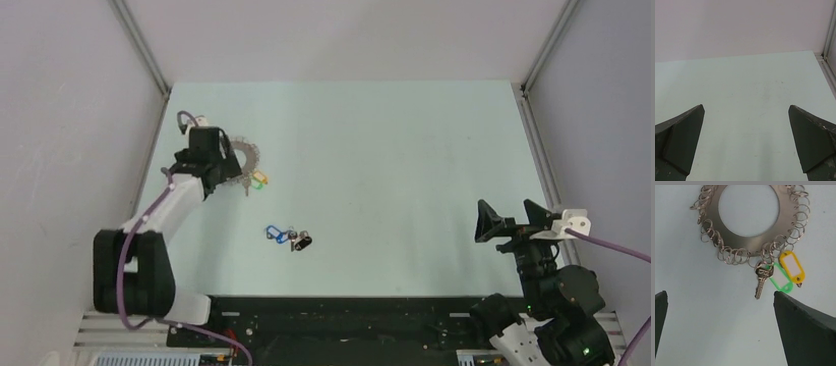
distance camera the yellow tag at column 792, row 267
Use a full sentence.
In this image, the depth of the yellow tag at column 792, row 267 is roughly 27.2 centimetres.
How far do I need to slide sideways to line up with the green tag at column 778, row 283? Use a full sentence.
Centering the tool tip on the green tag at column 778, row 283 calls for a sideways translation of 8.3 centimetres right.
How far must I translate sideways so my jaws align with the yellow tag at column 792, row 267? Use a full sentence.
For the fingers to line up with the yellow tag at column 792, row 267, the hand should shift 10.4 centimetres right.
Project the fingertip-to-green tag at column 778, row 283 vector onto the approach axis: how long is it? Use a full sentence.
The green tag at column 778, row 283 lies ahead of the gripper tips, along the gripper axis, by 8.0 centimetres.
